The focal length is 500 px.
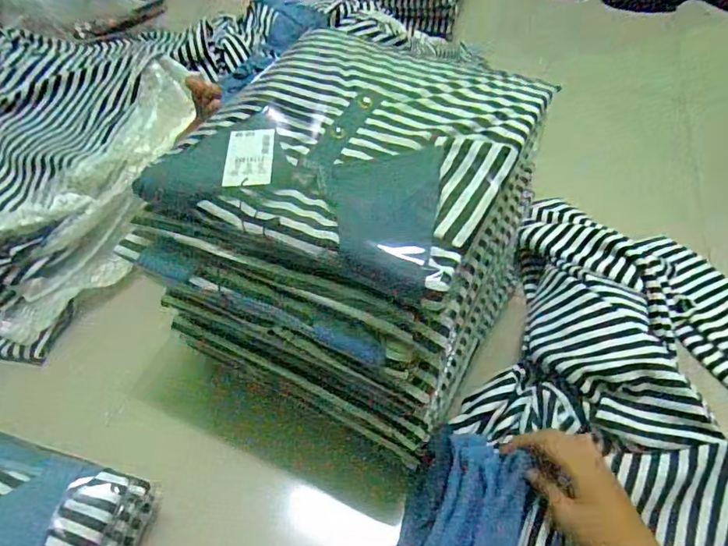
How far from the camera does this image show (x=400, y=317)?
33.1cm

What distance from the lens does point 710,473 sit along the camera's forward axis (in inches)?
16.33

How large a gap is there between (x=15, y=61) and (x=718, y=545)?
99.6cm

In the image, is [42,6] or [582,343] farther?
[42,6]

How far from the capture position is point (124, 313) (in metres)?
0.594

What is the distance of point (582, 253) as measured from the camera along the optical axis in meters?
0.563

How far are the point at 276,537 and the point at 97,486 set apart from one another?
0.304 metres

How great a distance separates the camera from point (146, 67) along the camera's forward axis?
670mm

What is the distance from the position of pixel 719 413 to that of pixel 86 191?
745 millimetres

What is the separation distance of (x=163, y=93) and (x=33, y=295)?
0.966 feet

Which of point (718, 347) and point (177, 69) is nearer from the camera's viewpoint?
point (718, 347)

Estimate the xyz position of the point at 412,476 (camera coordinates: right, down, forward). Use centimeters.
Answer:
(4.1, 17.2, 42.3)

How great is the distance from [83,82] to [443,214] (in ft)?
1.958

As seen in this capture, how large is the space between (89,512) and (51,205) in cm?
37.0

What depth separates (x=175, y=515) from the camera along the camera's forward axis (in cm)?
55.4

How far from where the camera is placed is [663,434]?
42.8cm

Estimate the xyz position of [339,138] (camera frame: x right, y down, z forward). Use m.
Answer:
(-0.019, -0.106, 0.396)

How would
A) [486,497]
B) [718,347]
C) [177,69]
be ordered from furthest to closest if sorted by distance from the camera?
[177,69] > [718,347] > [486,497]

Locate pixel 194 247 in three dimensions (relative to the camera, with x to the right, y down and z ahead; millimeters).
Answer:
(-129, -19, 382)

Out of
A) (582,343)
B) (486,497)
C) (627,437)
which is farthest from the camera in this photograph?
(582,343)

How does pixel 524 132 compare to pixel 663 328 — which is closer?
pixel 524 132

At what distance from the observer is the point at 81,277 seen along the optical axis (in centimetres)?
59.1

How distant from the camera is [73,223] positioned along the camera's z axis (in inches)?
23.09
